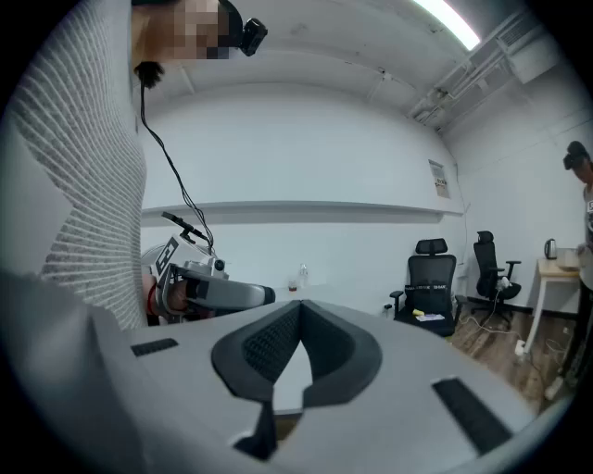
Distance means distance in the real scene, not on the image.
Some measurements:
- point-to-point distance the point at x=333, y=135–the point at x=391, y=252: 1.4 metres
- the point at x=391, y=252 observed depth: 1.4 metres
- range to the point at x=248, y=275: 1.2 metres
